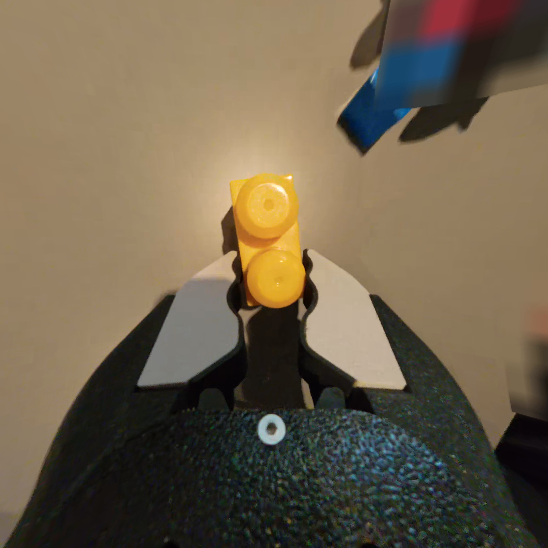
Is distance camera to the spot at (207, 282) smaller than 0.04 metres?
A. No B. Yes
A. No
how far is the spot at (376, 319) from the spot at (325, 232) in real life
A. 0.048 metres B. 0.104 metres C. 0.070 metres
B. 0.104 metres
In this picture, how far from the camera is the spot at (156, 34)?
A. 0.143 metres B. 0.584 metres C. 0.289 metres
A. 0.143 metres
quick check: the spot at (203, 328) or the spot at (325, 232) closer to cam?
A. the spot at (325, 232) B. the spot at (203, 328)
B. the spot at (203, 328)
